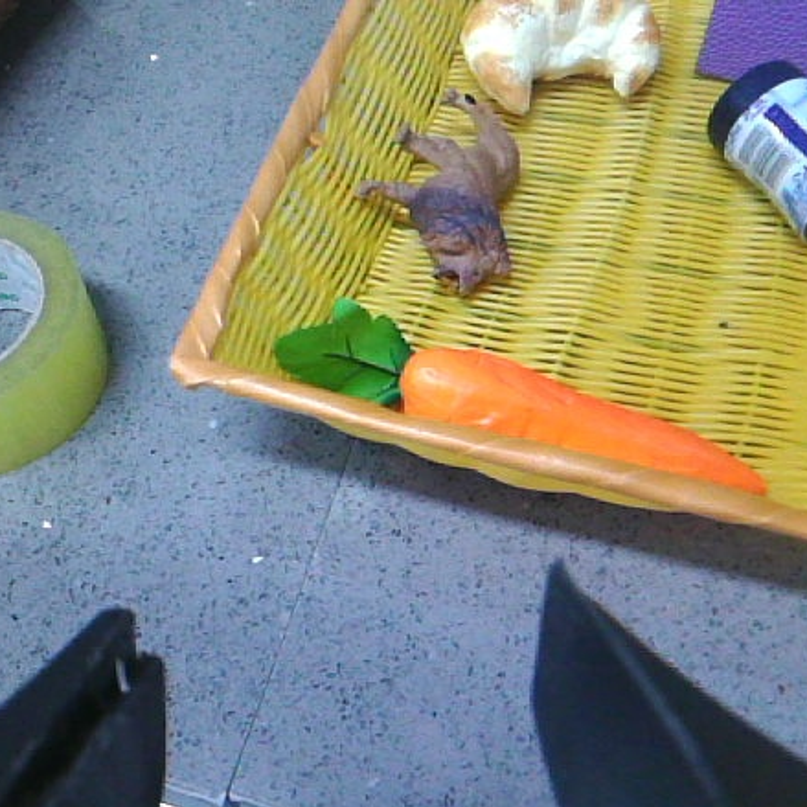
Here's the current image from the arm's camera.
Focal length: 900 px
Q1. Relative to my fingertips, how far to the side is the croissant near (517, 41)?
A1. Something like 88 mm to the right.

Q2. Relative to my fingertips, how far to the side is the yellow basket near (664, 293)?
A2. Something like 146 mm to the right.

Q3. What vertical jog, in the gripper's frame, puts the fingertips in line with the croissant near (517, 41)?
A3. Target offset 88 mm up.

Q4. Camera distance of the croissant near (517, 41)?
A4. 447 mm from the camera.

